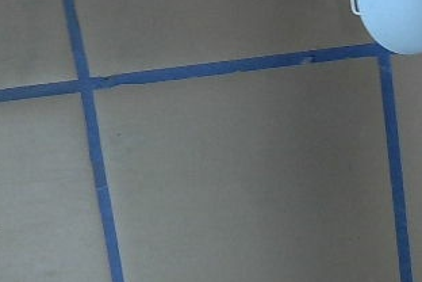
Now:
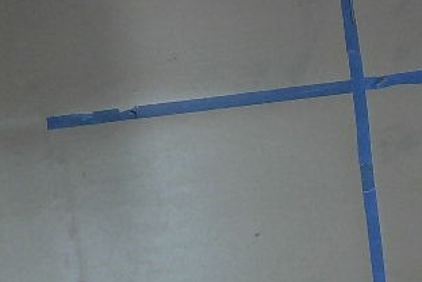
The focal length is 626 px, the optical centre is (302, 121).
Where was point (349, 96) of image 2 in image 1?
[77, 96]
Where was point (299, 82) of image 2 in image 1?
[27, 81]
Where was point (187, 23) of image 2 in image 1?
out of view
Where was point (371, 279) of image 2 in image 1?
[108, 273]
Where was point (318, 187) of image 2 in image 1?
[52, 184]
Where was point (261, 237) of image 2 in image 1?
[0, 233]
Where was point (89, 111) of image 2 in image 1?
out of view
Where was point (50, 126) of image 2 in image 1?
out of view
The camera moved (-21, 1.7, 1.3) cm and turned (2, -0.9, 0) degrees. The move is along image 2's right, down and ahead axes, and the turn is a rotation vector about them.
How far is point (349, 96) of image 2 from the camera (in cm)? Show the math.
Same point in image 1: (77, 96)
Lens distortion: small
Without the rotation = (77, 96) rotated by (-2, 0.9, 0) degrees = (88, 118)
Parallax in x = 88 - 349 = -261 px
Pixels from centre = 88 - 302 = -214 px
Depth = (focal length * move right - pixels from centre * move ahead) / parallax = (626 * (-21) - (-214) * 1.3) / (-261) = (-13146 - (-278.2)) / (-261) = -12867.8 / (-261) = 49.3 cm
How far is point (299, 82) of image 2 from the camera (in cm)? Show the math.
Same point in image 1: (27, 81)
Lens distortion: small
Without the rotation = (27, 81) rotated by (-2, 0.9, 0) degrees = (39, 103)
Parallax in x = 39 - 299 = -260 px
Pixels from centre = 39 - 302 = -263 px
Depth = (focal length * move right - pixels from centre * move ahead) / parallax = (626 * (-21) - (-263) * 1.3) / (-260) = (-13146 - (-341.9)) / (-260) = -12804.1 / (-260) = 49.2 cm
